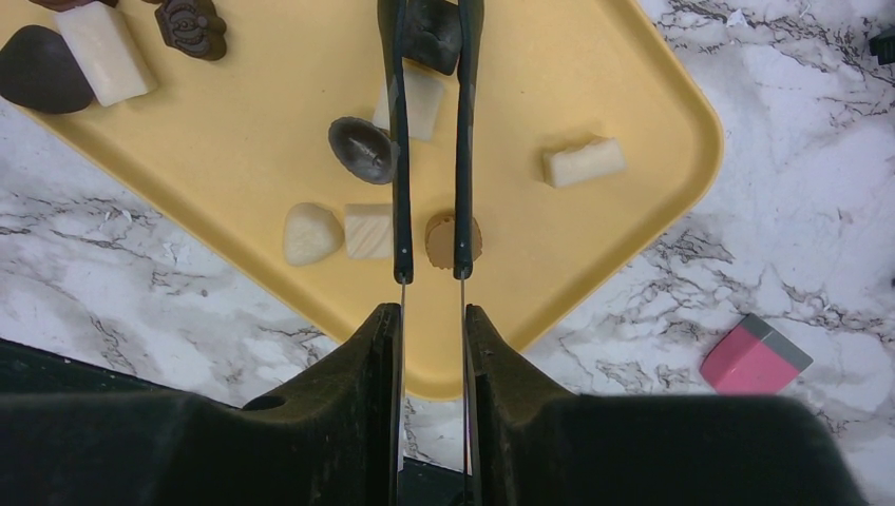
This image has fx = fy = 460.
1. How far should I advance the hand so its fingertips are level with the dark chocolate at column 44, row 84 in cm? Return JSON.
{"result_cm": 9.3}
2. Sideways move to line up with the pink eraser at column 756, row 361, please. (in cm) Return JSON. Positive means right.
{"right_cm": 18.8}
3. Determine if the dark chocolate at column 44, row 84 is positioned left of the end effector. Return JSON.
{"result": true}
